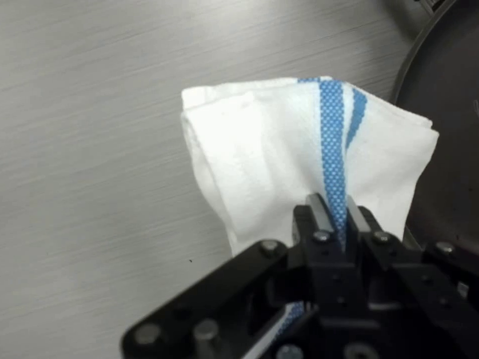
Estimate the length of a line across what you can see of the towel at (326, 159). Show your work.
Physical size: about 12.3 cm
Opposite edges: (194, 172), (433, 149)
Size in pixels = sqrt((433 - 194)^2 + (172 - 149)^2) = 240 px
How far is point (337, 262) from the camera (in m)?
0.11
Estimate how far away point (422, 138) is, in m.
0.19
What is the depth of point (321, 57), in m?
0.35
